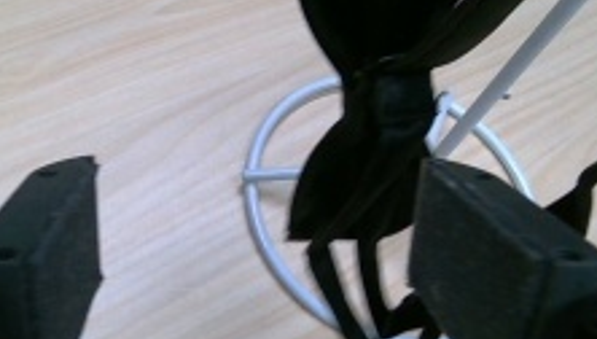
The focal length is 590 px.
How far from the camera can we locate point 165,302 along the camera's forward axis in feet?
0.73

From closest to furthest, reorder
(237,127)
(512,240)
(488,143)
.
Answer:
(512,240) < (237,127) < (488,143)

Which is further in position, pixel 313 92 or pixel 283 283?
pixel 313 92

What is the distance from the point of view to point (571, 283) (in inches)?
3.07

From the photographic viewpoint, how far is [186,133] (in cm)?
26.3

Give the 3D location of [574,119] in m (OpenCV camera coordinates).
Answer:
(0.143, -0.025, 0.331)

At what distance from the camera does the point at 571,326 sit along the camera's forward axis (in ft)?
0.26

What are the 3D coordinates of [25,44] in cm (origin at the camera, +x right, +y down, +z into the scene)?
(-13.0, -6.0, 26.5)

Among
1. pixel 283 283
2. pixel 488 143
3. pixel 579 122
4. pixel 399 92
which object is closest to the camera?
pixel 399 92

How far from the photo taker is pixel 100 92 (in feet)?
0.86

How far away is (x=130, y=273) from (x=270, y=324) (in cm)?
5.9

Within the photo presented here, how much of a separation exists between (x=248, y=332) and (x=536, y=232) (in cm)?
15.9

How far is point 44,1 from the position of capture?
0.28 metres

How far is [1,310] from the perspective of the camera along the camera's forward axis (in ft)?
0.22

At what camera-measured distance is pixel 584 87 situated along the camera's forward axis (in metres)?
0.35

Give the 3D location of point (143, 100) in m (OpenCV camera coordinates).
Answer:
(-0.072, -0.032, 0.266)

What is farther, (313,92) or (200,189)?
(313,92)

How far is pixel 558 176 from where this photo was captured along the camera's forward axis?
1.007ft

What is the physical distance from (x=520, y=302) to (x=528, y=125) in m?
0.26

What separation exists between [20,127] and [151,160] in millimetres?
59

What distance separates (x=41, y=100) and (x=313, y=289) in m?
0.15

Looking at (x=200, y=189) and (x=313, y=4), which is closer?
(x=313, y=4)

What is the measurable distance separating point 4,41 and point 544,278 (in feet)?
0.86
